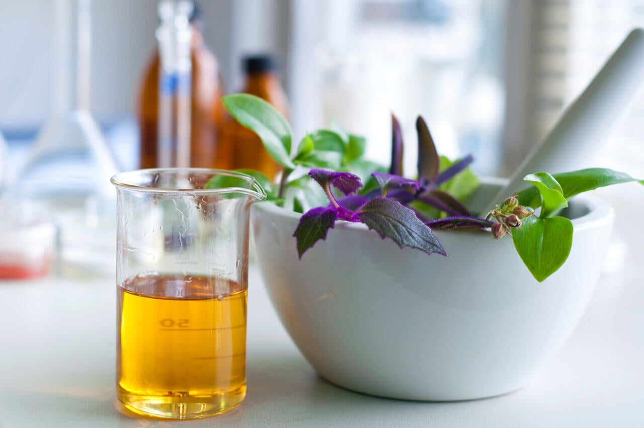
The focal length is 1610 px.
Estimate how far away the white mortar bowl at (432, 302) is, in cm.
58.4
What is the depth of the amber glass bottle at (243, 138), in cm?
102.3
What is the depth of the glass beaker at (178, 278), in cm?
58.5
